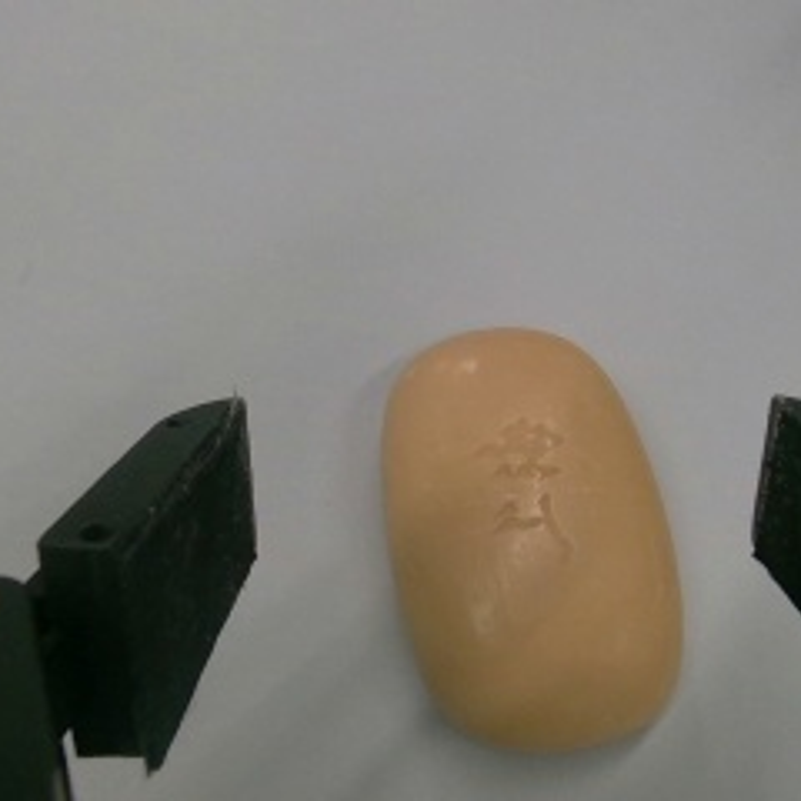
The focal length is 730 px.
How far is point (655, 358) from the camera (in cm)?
19.1
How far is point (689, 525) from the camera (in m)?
0.168
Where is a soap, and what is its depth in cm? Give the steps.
Pixel: (522, 502)
Endpoints: (494, 331), (564, 749)
Apparent size = sqrt((564 - 494)^2 + (749 - 331)^2) = 424 px
Actual size: about 8.9 cm
Distance = focal length * actual size / apparent size = 730 * 8.9 / 424 = 15.3 cm
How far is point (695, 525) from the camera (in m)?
0.168
